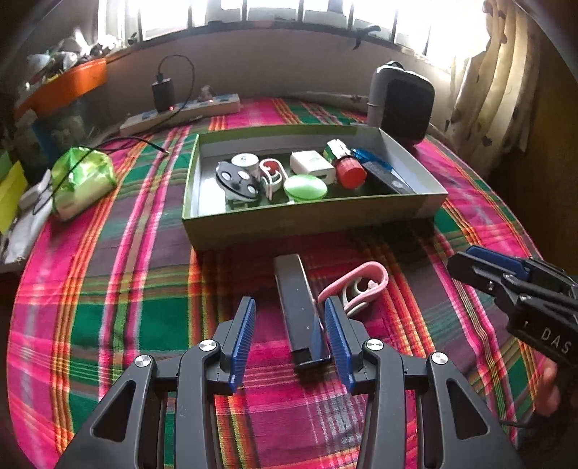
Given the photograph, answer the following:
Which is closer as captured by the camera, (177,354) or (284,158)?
(177,354)

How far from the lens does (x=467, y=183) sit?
27.2cm

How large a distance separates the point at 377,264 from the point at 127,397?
0.152 m

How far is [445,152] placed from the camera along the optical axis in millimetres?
349

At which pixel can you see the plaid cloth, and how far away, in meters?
[108, 289], 0.132 meters

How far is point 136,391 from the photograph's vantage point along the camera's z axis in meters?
0.048

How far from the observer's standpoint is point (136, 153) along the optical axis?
267 millimetres

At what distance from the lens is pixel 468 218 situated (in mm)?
212

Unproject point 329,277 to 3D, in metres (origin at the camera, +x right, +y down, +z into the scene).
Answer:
(0.029, 0.023, 0.153)

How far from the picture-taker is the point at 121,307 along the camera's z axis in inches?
4.92

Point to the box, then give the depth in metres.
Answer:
(307,220), 0.161 metres

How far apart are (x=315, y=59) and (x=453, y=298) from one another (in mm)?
599

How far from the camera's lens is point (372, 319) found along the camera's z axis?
13.5 cm

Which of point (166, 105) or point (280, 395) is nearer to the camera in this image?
point (280, 395)

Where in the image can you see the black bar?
[302, 310]

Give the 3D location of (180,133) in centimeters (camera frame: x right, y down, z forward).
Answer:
(-18.0, -18.6, 30.6)

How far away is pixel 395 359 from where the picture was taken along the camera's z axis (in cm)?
6.7

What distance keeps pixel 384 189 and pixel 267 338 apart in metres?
0.170

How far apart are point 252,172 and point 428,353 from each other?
216 millimetres

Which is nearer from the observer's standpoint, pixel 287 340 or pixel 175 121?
pixel 287 340
